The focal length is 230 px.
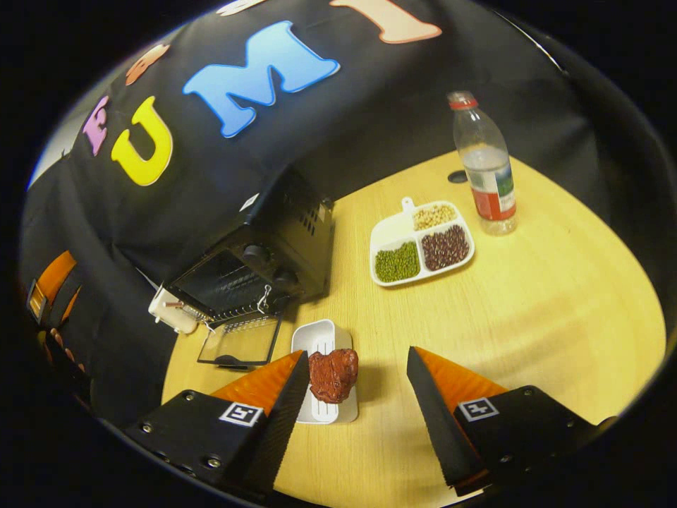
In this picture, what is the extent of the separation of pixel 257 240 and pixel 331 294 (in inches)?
5.96

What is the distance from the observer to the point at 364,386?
213 millimetres

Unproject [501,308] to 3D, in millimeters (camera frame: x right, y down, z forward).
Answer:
(169, 64, 186)

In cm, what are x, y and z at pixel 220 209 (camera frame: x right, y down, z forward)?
(-35.7, -15.4, 60.4)

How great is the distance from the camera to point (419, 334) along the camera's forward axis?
0.734 ft

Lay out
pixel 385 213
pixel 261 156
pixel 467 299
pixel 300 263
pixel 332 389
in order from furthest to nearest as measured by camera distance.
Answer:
pixel 261 156
pixel 385 213
pixel 300 263
pixel 467 299
pixel 332 389

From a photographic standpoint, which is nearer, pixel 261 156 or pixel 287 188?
pixel 287 188

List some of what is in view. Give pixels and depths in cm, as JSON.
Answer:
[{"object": "small white tray", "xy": [324, 338], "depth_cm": 28.6}, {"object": "oven", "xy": [267, 254], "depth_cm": 29.8}, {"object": "plastic bottle", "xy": [485, 173], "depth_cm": 18.8}]

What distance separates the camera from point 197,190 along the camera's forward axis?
554 millimetres

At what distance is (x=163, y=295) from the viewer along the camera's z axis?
20.68 inches

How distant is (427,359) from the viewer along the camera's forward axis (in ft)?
0.37

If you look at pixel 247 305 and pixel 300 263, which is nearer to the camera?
pixel 300 263

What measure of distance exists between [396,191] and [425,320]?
32.2cm

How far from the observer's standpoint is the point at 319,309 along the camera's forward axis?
34.9 cm

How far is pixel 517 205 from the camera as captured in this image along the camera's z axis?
0.814 ft

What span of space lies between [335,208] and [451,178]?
28.5 cm

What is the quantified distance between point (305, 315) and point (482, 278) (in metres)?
0.27

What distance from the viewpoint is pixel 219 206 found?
1.953 feet
